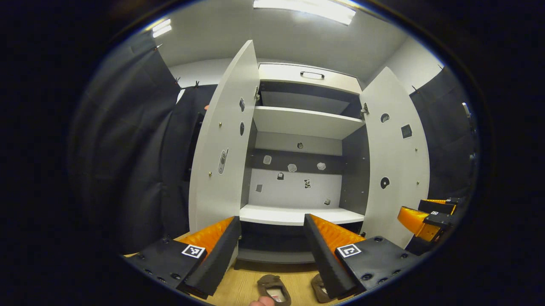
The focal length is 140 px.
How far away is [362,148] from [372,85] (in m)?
0.323

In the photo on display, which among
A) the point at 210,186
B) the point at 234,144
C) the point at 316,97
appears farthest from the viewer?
the point at 316,97

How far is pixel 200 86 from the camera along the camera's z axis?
1119mm

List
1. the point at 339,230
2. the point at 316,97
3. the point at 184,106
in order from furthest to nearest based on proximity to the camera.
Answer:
the point at 184,106 → the point at 316,97 → the point at 339,230

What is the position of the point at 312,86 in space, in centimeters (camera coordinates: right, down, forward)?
(20.0, -38.0, 57.0)

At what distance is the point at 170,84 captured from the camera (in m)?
0.838

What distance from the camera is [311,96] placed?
0.659 metres

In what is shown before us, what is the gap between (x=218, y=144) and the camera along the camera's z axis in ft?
0.790

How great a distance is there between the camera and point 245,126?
1.407 feet

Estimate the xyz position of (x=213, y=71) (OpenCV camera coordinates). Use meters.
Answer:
(-0.868, -1.400, 1.514)

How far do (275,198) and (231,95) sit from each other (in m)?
0.632

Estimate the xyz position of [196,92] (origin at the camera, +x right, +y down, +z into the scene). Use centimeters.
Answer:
(-76.6, -72.2, 110.3)

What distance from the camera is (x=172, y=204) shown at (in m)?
0.809

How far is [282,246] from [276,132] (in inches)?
27.22

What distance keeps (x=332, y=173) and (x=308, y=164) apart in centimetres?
15.9

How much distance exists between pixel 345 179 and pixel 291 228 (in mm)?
436

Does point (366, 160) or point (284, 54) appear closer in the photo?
point (366, 160)

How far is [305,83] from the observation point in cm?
55.7

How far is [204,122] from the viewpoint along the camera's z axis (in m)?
0.194

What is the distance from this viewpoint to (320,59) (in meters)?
1.661

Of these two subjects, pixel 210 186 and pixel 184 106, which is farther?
pixel 184 106

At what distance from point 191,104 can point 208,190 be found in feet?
4.082

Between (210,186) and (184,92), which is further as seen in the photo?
(184,92)
